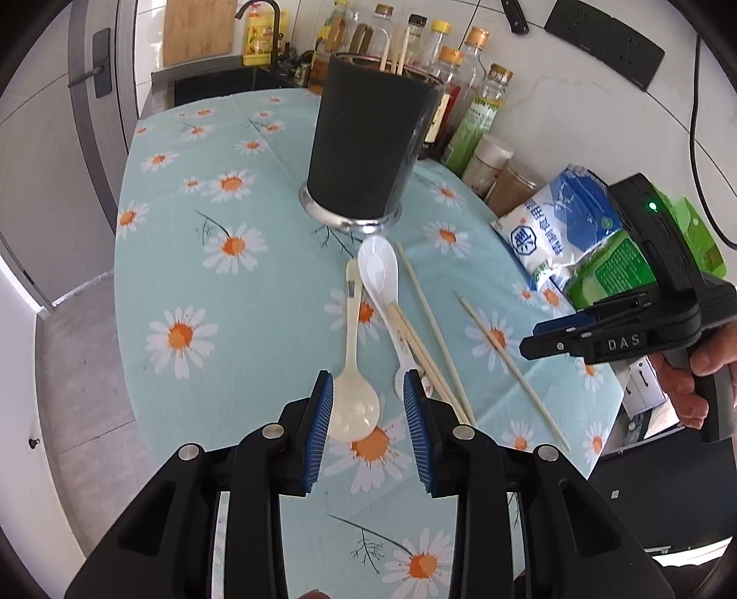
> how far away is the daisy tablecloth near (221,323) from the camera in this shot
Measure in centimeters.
about 20 centimeters
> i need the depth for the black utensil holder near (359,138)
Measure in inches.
about 8 inches
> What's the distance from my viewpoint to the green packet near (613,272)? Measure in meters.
about 0.27 meters
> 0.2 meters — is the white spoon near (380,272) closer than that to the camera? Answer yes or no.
no
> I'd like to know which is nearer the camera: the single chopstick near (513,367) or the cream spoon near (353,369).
the cream spoon
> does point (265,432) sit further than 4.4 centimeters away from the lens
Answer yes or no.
yes
